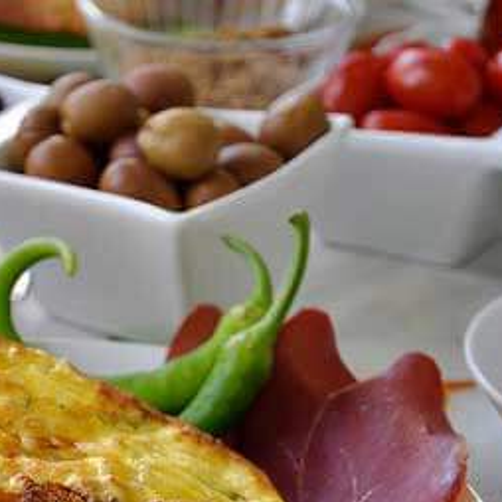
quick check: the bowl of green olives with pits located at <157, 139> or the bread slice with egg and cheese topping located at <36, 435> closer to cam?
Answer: It's the bread slice with egg and cheese topping.
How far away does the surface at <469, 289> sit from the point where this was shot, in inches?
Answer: Close to 33.4 inches.
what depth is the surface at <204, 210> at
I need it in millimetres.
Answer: Approximately 776 millimetres.
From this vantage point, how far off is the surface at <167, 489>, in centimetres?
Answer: It's about 65.2 centimetres away.
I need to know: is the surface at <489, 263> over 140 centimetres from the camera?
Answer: Nope.
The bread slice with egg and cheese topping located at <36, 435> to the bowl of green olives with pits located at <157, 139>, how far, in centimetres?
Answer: Roughly 15.7 centimetres in a straight line.
